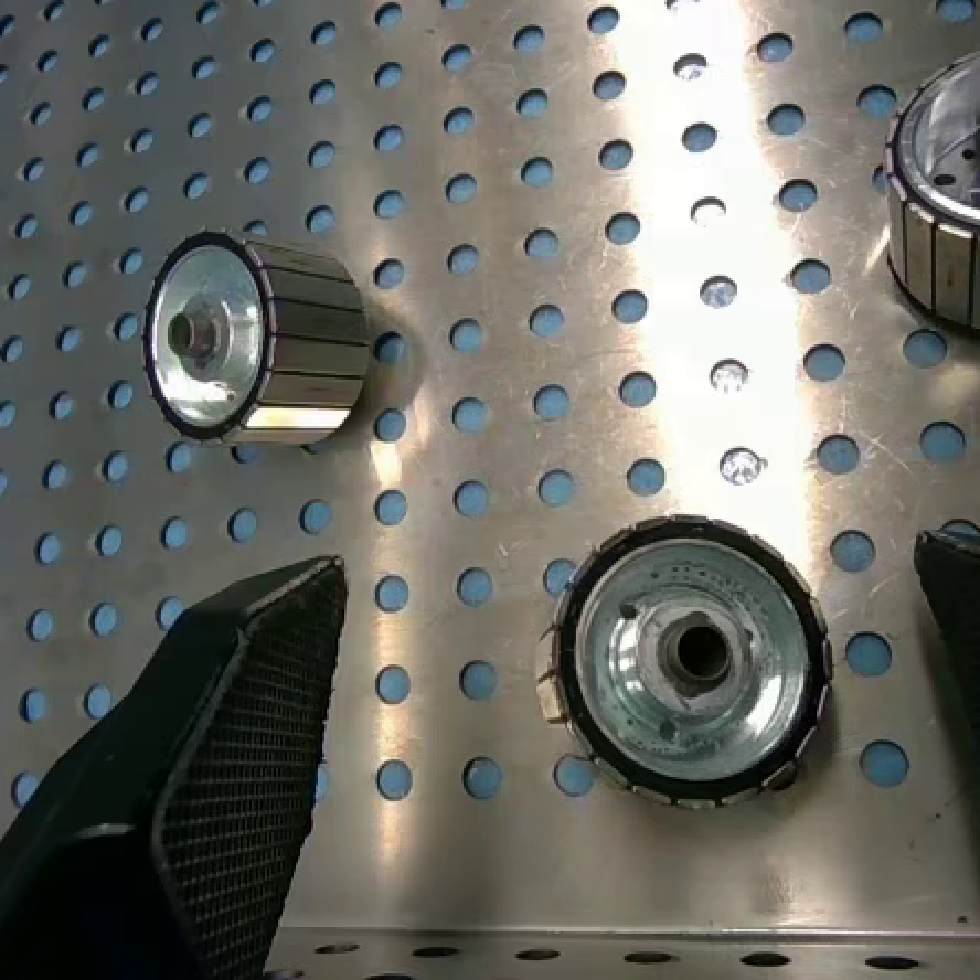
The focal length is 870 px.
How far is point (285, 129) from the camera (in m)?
0.183
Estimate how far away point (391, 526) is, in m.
0.152
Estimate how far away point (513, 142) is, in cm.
16.3
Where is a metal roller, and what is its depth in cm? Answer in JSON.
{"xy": [254, 323], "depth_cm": 14.2}
